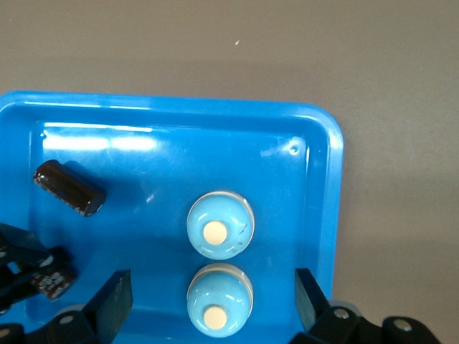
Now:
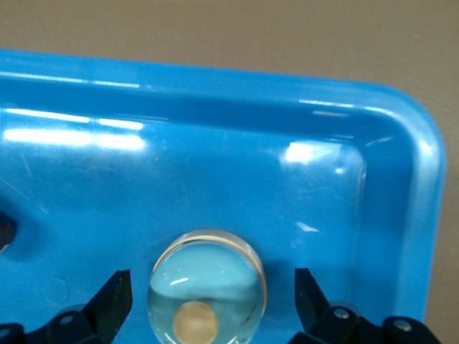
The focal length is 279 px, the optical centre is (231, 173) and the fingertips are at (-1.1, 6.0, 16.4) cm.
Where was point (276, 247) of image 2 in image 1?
[259, 198]
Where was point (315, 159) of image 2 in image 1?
[279, 146]
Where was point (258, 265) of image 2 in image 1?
[249, 207]
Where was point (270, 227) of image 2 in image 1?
[255, 186]
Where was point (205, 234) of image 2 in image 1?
[219, 191]
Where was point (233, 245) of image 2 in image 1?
[235, 197]
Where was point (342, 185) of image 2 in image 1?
[296, 160]
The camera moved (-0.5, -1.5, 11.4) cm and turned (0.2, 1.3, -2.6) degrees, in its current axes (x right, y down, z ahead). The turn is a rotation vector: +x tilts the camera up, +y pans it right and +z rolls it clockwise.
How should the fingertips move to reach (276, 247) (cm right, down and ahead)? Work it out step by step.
Match in image 1: (259, 198)
Lens distortion: small
Corrected for the turn = (259, 198) rotated by (-0.2, -1.3, 2.6) degrees = (251, 200)
Disparity in y = 200 - 247 = -47 px
Pixels from centre = 200 - 173 = 27 px
Depth = (focal length * move down - pixels from centre * move ahead) / disparity = (279 * (-1.5) - 27 * 11.4) / (-47) = (-418.5 - 307.8) / (-47) = -726.3 / (-47) = 15.5 cm
Right of the camera = (x - centre x) * depth / focal length = (276 - 231) * 15.5 / 279 = 2.5 cm
Down from the camera = (y - centre y) * depth / focal length = (247 - 173) * 15.5 / 279 = 4.1 cm
Offset = (right, down, depth) - fingertips = (2.5, 4.1, 15.5) - (-1.1, 6.0, 16.4) = (3.6, -1.9, -0.9) cm
Would the fingertips close on that exact spot? no
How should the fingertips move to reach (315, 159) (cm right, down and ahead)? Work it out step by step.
Match in image 1: (279, 146)
Lens distortion: small
Corrected for the turn = (279, 146) rotated by (-0.2, -1.3, 2.6) degrees = (274, 149)
Disparity in x = 274 - 315 = -41 px
Pixels from centre = 274 - 231 = 43 px
Depth = (focal length * move right - pixels from centre * move ahead) / disparity = (279 * (-0.5) - 43 * 11.4) / (-41) = (-139.5 - 490.2) / (-41) = -629.7 / (-41) = 15.4 cm
Right of the camera = (x - centre x) * depth / focal length = (315 - 231) * 15.4 / 279 = 4.6 cm
Down from the camera = (y - centre y) * depth / focal length = (159 - 173) * 15.4 / 279 = -0.8 cm
Offset = (right, down, depth) - fingertips = (4.6, -0.8, 15.4) - (-1.1, 6.0, 16.4) = (5.7, -6.8, -1.0) cm
Would the fingertips close on that exact spot? no
